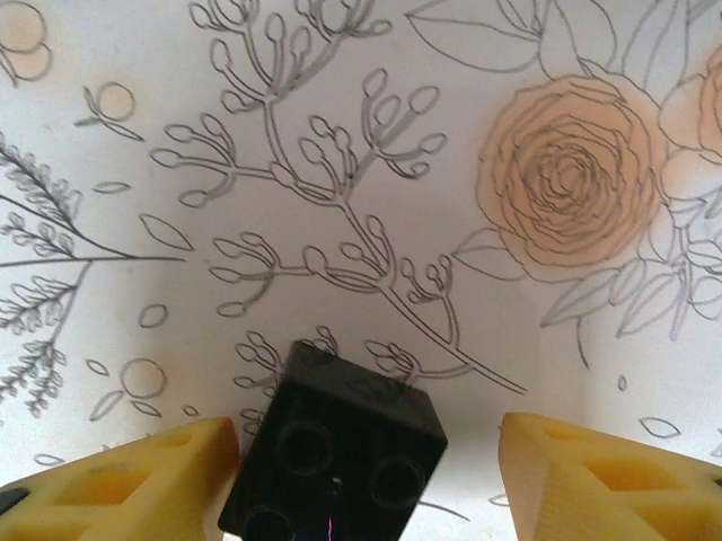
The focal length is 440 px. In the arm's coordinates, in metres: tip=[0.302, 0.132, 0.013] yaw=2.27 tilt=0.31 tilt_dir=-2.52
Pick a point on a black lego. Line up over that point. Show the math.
Black lego: pixel (340, 445)
Going straight down, the gripper lands at: (369, 437)
Gap right in the picture ≈ -0.006 m
Gap up in the picture ≈ 0.007 m
Picture right, in the arm's axes = (cos(yaw), sin(yaw)) = (cos(2.27), sin(2.27)) = (-0.644, 0.765)
Picture up, in the arm's axes = (-sin(yaw), cos(yaw)) = (-0.765, -0.644)
Move = gap right × picture right + gap up × picture up = -0.006 × (-0.644, 0.765) + 0.007 × (-0.765, -0.644) = (-0.001, -0.009) m
Target = tip + move = (0.302, 0.132) + (-0.001, -0.009) = (0.301, 0.123) m
Length of the move = √((-0.001)² + (-0.009)²) = 0.009 m
Lined up to begin with (within 0.02 m)? 0.009 < 0.02, so yes
